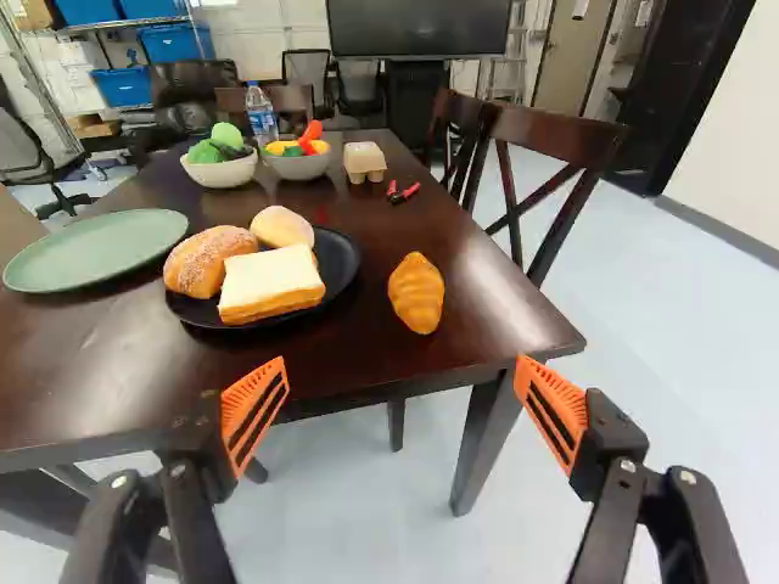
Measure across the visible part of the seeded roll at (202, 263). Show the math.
Real size ≈ 12.0 cm
Opposite edges: (175, 292), (237, 227)
Size in pixels = √((237 - 175)² + (292 - 227)²) = 90 px
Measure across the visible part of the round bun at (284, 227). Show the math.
Real size ≈ 9.6 cm
Opposite edges: (250, 225), (312, 229)
Size in pixels = √((312 - 250)² + (229 - 225)²) = 62 px
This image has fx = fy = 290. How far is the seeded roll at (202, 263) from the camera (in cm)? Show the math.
Depth = focal length · real size / size in pixels = 290 · 12.0 / 90 = 38.7 cm
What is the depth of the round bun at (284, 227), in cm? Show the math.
Depth = focal length · real size / size in pixels = 290 · 9.6 / 62 = 44.9 cm
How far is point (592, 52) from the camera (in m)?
4.244
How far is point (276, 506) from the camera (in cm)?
80.9
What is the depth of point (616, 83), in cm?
449.5
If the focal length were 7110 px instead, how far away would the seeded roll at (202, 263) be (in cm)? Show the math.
Depth = focal length · real size / size in pixels = 7110 · 12.0 / 90 = 948.0 cm
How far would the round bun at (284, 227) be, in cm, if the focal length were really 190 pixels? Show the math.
Depth = focal length · real size / size in pixels = 190 · 9.6 / 62 = 29.4 cm
